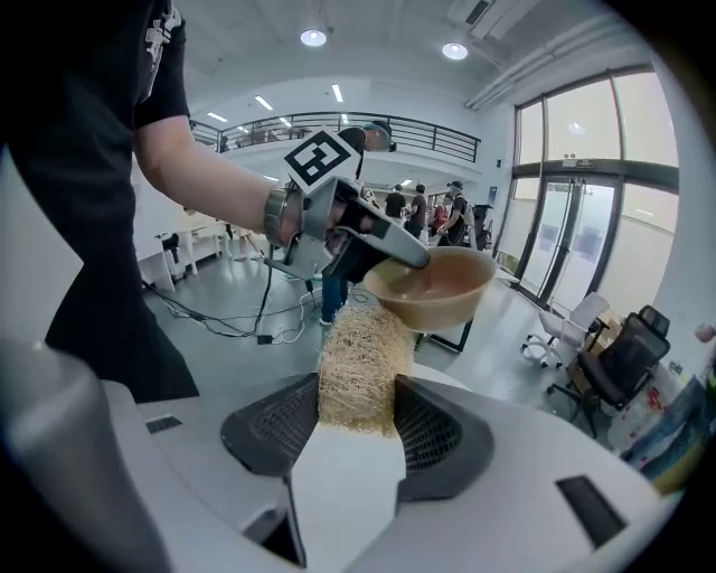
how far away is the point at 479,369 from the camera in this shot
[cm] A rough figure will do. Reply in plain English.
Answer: From the lens, the point at 479,369 is about 112cm away.
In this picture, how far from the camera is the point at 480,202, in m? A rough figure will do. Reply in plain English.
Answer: The distance from the camera to the point at 480,202 is 3.28m.
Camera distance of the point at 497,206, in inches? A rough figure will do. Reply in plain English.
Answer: Looking through the camera, the point at 497,206 is about 112in away.
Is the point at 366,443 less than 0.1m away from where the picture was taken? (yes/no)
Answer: No.
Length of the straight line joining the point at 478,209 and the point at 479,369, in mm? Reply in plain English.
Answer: A straight line from the point at 478,209 to the point at 479,369 would be 3550mm long.
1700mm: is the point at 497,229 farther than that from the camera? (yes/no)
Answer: Yes.
